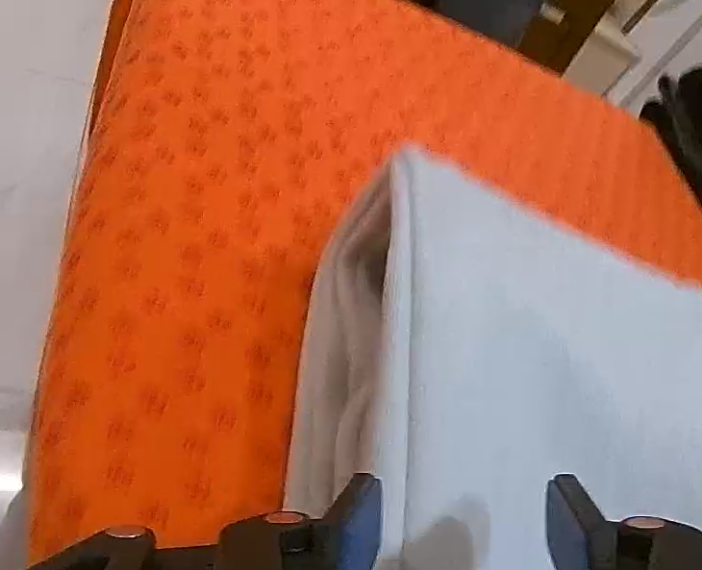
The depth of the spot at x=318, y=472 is 25.0 cm.
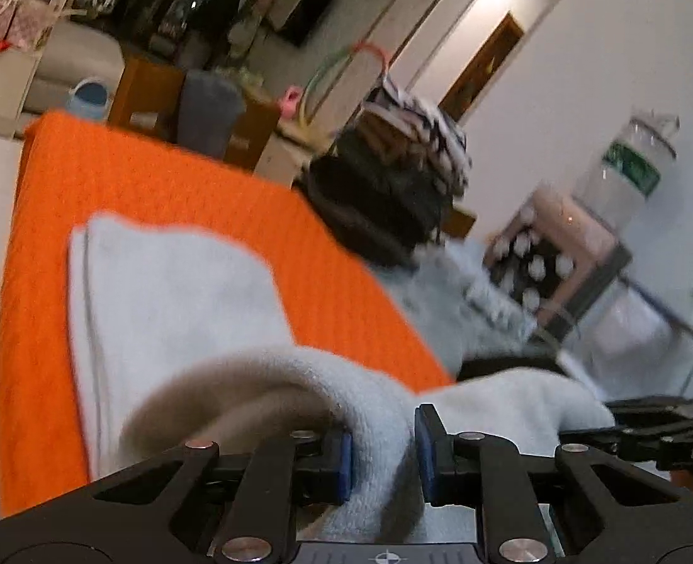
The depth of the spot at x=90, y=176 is 56.4 cm.
